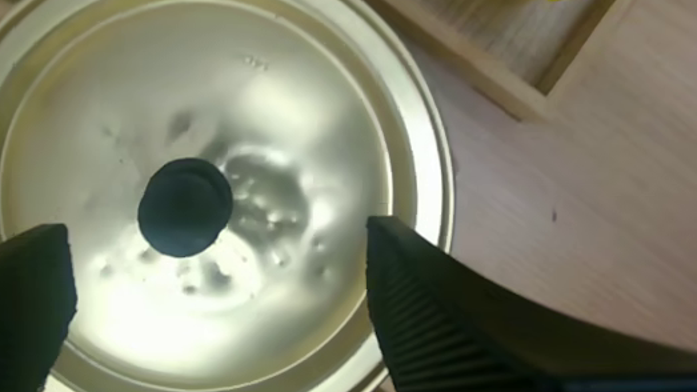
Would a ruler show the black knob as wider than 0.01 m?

Yep

